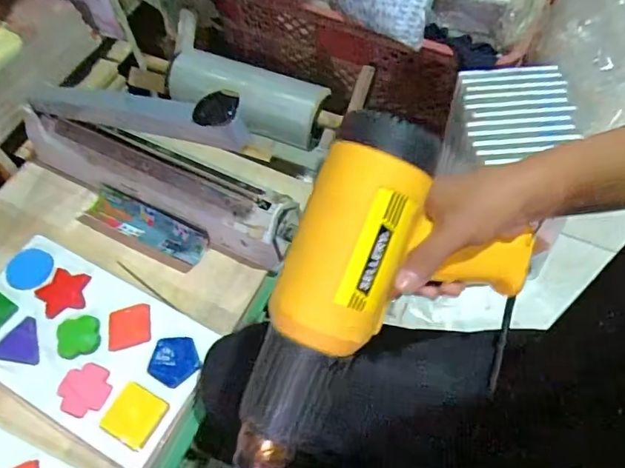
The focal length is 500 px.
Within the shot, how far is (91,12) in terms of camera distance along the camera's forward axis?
742mm

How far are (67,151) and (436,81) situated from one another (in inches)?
23.59

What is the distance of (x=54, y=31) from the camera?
0.711 meters

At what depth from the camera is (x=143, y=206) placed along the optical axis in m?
0.650

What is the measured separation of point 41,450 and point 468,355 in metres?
0.441

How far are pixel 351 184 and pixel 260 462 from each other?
187 mm

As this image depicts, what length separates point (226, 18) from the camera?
997mm

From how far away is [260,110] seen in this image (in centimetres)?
86.1

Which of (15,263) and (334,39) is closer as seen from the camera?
(15,263)

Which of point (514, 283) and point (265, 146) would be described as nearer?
point (514, 283)

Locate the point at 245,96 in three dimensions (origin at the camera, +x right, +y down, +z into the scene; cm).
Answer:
(-11.6, -23.6, 85.5)

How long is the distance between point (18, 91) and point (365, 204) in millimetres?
538

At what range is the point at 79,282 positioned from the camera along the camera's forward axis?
0.605m

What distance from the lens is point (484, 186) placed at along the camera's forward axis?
34.4 centimetres

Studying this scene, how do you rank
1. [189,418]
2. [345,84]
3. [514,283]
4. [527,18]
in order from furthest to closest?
[345,84]
[527,18]
[189,418]
[514,283]

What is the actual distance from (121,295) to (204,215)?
137 millimetres

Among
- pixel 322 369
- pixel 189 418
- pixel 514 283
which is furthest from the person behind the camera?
pixel 189 418

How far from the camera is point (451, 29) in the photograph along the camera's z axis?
34.07 inches

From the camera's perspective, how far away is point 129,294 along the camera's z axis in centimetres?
59.7

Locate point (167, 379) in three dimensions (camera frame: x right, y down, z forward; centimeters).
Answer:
(-15.9, 16.0, 54.9)

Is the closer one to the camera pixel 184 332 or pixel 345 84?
pixel 184 332

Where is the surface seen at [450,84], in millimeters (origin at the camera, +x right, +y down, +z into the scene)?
(238, -259, 861)

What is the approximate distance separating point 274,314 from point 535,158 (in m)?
0.211
